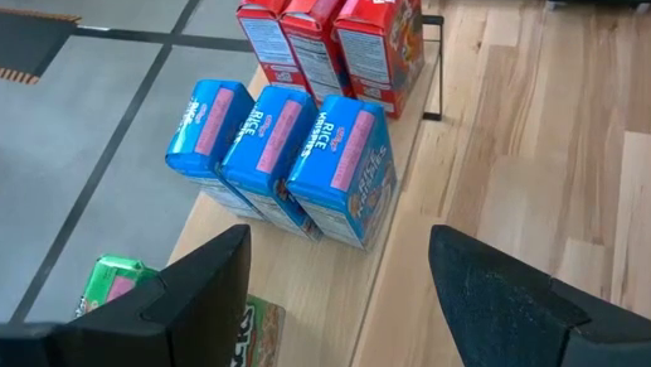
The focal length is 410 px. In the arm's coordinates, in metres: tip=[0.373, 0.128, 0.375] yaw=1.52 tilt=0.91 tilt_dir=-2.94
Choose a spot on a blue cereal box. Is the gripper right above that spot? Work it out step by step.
Blue cereal box: at (340, 183)
Going straight down, the gripper lands at: (431, 363)
Gap right in the picture ≈ -0.026 m
Gap up in the picture ≈ 0.079 m
Picture right, in the arm's axes = (cos(yaw), sin(yaw)) = (cos(1.52), sin(1.52)) = (0.051, 0.999)
Picture up, in the arm's axes = (-sin(yaw), cos(yaw)) = (-0.999, 0.051)
Move = gap right × picture right + gap up × picture up = -0.026 × (0.051, 0.999) + 0.079 × (-0.999, 0.051) = (-0.080, -0.022) m
Target = tip + move = (0.373, 0.128) + (-0.080, -0.022) = (0.293, 0.106) m
Distance to move = √((-0.080)² + (-0.022)²) = 0.083 m
Lined up (within 0.02 m)? 0.083 ≥ 0.02, so no
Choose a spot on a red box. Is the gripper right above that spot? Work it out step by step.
Red box: at (315, 5)
Going straight down, the gripper lands at: (431, 363)
Gap right in the picture ≈ -0.037 m
Gap up in the picture ≈ 0.228 m
Picture right, in the arm's axes = (cos(yaw), sin(yaw)) = (cos(1.52), sin(1.52)) = (0.051, 0.999)
Picture up, in the arm's axes = (-sin(yaw), cos(yaw)) = (-0.999, 0.051)
Move = gap right × picture right + gap up × picture up = -0.037 × (0.051, 0.999) + 0.228 × (-0.999, 0.051) = (-0.230, -0.025) m
Target = tip + move = (0.373, 0.128) + (-0.230, -0.025) = (0.143, 0.103) m
Distance to move = √((-0.230)² + (-0.025)²) = 0.231 m
Lined up (within 0.02 m)? 0.231 ≥ 0.02, so no
